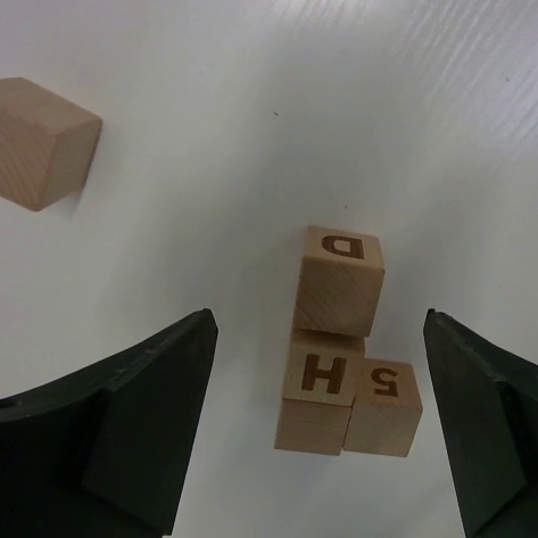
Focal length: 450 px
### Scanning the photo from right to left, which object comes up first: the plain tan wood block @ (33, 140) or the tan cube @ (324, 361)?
The tan cube

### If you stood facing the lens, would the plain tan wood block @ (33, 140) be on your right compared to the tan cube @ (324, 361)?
Yes

